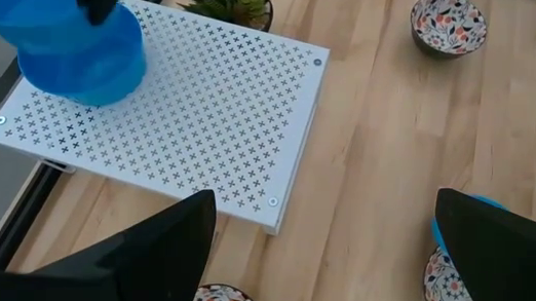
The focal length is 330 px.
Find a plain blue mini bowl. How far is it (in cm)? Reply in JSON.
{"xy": [92, 77], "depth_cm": 31.8}
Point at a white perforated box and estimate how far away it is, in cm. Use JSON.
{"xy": [206, 130], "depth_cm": 35.7}
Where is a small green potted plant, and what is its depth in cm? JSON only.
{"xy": [242, 7], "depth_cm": 47.3}
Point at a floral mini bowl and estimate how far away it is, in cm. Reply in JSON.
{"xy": [448, 22], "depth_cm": 56.8}
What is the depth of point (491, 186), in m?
0.49
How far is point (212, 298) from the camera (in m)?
0.38
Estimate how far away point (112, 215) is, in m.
0.45
